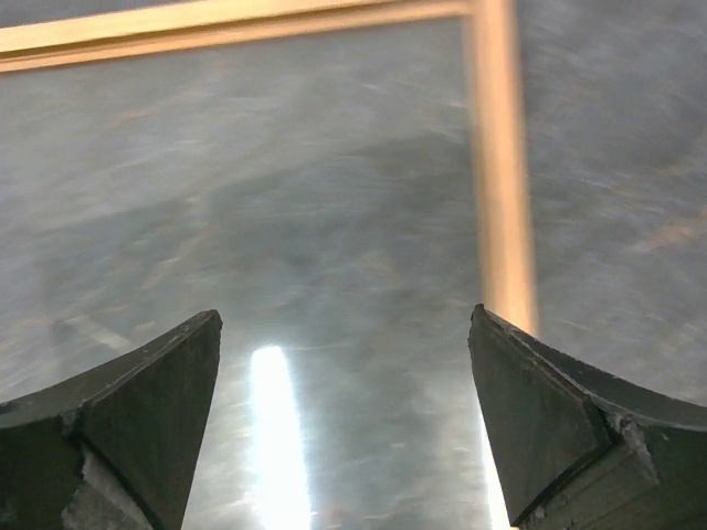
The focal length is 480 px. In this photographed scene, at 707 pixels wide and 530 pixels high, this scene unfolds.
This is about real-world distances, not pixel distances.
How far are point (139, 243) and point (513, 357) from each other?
249 millimetres

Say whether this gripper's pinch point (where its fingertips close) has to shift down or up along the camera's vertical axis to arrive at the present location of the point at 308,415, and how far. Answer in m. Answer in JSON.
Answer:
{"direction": "down", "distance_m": 0.069}

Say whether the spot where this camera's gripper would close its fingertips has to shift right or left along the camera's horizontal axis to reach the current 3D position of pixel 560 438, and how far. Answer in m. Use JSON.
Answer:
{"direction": "right", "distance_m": 0.040}

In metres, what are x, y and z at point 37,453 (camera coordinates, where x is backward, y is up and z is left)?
(-0.061, -0.024, 0.041)

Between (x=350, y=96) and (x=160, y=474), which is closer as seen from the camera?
(x=160, y=474)

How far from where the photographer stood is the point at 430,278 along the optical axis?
0.267m

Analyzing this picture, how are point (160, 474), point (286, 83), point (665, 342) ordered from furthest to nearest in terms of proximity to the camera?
point (286, 83) > point (665, 342) > point (160, 474)

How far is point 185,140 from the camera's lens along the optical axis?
290mm

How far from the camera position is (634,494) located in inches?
2.51

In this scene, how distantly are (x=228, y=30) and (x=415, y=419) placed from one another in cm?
25.1

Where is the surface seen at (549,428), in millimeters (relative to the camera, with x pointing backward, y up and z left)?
(-90, -31, -37)

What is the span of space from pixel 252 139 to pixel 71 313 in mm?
156

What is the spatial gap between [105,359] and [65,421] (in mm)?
250

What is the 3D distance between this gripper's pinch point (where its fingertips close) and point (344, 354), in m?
0.126

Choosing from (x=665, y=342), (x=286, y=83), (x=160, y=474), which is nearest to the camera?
(x=160, y=474)

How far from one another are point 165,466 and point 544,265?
0.218 metres

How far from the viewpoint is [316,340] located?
273mm

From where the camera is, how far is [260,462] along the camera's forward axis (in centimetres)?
27.4

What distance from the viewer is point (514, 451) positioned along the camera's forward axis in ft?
0.357

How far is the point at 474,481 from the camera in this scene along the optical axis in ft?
0.848

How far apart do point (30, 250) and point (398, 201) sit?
0.767 feet

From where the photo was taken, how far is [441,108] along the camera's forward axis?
10.68 inches

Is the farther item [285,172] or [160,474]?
[285,172]

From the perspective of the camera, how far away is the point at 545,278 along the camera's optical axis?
0.851 ft

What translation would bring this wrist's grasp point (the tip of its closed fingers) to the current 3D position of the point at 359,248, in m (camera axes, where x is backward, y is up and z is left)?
(-0.124, 0.026, -0.006)

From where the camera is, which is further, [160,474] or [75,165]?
[75,165]

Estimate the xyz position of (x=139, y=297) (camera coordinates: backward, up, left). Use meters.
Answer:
(-0.288, -0.020, 0.130)
